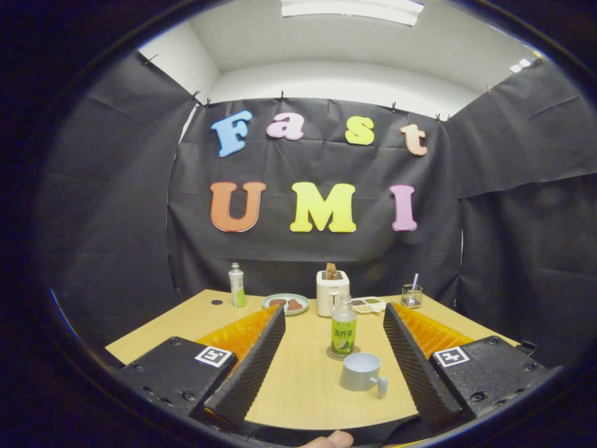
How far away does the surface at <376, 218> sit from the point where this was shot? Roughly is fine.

99 cm.

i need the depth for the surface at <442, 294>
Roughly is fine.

93 cm.

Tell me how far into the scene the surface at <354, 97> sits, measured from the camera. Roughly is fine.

109 cm.

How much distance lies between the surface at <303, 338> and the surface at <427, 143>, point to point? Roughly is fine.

141 cm.

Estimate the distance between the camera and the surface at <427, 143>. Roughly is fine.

102 cm.

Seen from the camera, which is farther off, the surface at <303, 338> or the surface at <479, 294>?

The surface at <479, 294>.

